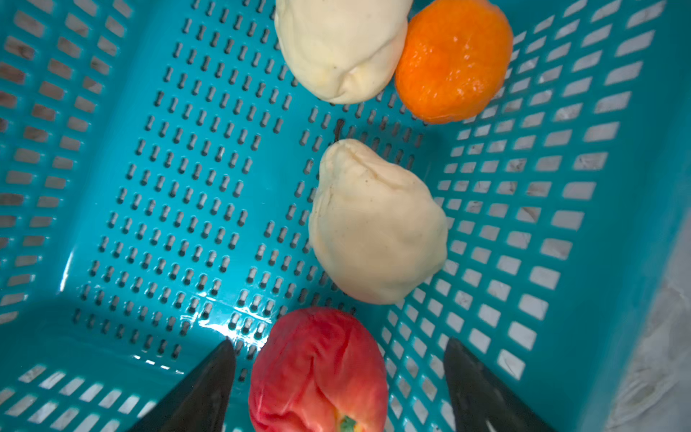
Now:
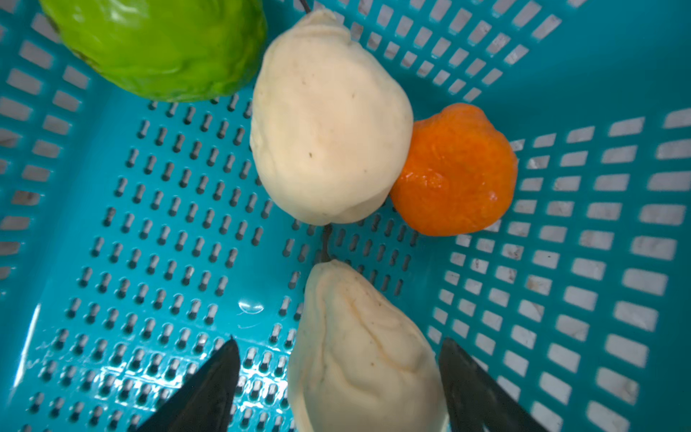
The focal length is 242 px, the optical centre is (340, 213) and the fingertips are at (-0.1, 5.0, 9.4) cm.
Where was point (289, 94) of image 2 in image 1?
out of view
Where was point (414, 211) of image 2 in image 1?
[416, 93]
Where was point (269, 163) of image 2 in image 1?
[288, 20]
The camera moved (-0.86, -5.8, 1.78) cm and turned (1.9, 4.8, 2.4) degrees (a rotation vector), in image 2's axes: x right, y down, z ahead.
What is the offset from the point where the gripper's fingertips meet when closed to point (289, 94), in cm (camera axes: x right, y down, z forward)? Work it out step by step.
Match in image 1: out of view, so can't triangulate
Depth by eye ≈ 7.9 cm
Right of the camera ≈ -1.7 cm
Down from the camera ≈ -3.6 cm
From the fingertips = (right, down, depth) − fingertips = (-1.7, -3.6, 7.9) − (-0.1, 5.0, 9.4) = (-1.6, -8.6, -1.5) cm
Is that point where the fingertips would close? no
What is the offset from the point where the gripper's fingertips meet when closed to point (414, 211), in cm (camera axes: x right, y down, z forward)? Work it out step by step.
Match in image 1: (416, 93)
Lens distortion: small, but non-square pixels can throw off triangulation
Depth by eye ≈ 12.0 cm
Right of the camera = (x − centre x) × depth ÷ focal length = (414 − 340) × 12.0 ÷ 242 = 3.7 cm
Down from the camera = (y − centre y) × depth ÷ focal length = (211 − 213) × 12.0 ÷ 242 = -0.1 cm
From the fingertips = (right, down, depth) − fingertips = (3.7, -0.1, 12.0) − (-0.1, 5.0, 9.4) = (3.8, -5.1, 2.6) cm
Is that point where the fingertips would close? no
